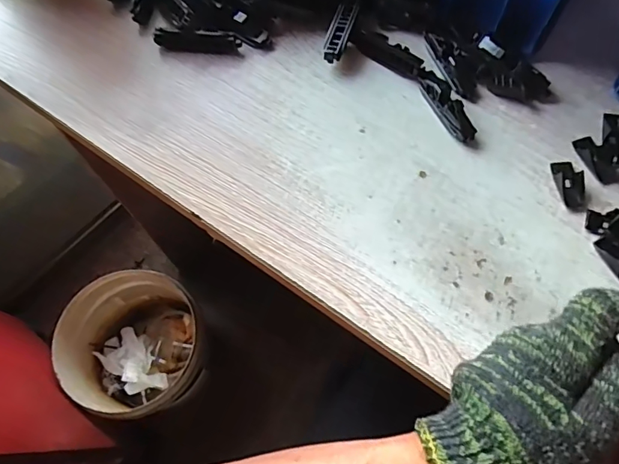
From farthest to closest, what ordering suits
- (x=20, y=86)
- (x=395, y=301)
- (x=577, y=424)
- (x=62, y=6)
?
(x=62, y=6) → (x=20, y=86) → (x=395, y=301) → (x=577, y=424)

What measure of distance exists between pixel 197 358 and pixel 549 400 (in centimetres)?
70.6

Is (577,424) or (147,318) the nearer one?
(577,424)

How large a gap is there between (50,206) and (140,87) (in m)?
1.00

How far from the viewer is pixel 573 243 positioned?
1.209 ft

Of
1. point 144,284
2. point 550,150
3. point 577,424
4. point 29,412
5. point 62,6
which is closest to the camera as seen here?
point 577,424

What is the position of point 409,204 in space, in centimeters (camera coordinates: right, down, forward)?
(8.2, -2.2, 38.5)

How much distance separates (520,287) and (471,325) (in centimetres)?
5.0

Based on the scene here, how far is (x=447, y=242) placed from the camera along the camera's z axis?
1.220 ft

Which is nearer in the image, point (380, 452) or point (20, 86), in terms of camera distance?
point (380, 452)

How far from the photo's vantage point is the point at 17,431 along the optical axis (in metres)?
0.76

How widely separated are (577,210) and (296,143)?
238mm

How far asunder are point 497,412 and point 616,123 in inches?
11.59

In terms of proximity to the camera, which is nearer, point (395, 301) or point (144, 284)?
point (395, 301)

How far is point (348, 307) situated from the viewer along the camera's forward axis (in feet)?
1.16

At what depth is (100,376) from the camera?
0.96m

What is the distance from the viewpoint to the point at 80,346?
3.000 ft

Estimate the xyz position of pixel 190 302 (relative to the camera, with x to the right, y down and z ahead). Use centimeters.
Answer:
(-21.7, 12.9, 86.4)

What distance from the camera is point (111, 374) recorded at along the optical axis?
0.95 m

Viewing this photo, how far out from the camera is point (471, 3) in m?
0.42

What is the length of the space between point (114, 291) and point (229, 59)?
65.3cm

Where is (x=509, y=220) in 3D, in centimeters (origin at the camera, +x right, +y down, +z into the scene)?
(16.2, -0.9, 37.9)

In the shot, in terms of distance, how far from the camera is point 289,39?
17.93 inches
